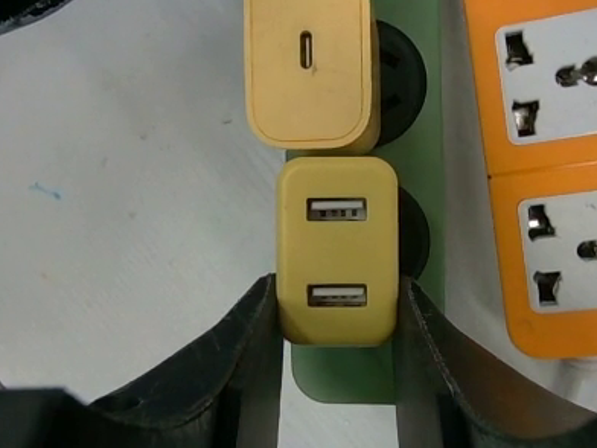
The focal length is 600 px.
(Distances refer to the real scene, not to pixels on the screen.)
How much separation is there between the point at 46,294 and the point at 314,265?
0.177 m

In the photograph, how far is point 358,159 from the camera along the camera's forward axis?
0.429 ft

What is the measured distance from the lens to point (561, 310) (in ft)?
0.551

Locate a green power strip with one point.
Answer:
[347,371]

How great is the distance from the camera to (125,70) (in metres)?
0.241

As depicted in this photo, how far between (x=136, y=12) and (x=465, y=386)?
20.6 cm

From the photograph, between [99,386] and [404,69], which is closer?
[404,69]

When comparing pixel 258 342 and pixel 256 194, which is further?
pixel 256 194

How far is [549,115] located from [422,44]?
0.134 feet

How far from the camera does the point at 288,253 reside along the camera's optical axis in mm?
132

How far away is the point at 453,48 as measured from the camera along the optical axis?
0.197 m

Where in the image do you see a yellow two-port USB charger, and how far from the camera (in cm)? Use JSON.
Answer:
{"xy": [335, 247], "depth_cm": 13.1}

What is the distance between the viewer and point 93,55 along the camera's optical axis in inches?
9.63

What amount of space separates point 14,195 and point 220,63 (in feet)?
0.366

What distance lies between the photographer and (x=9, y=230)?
269mm

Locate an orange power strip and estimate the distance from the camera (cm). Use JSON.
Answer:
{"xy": [576, 104], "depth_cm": 16.0}

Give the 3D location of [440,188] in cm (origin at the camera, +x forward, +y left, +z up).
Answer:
(16.7, -4.0, 1.0)

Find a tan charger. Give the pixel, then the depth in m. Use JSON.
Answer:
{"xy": [309, 51], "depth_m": 0.129}

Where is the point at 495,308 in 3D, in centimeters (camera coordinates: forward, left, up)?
(20.3, -6.8, -2.9)

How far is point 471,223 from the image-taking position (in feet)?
0.663

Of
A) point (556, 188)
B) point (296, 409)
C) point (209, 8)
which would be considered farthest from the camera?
point (209, 8)
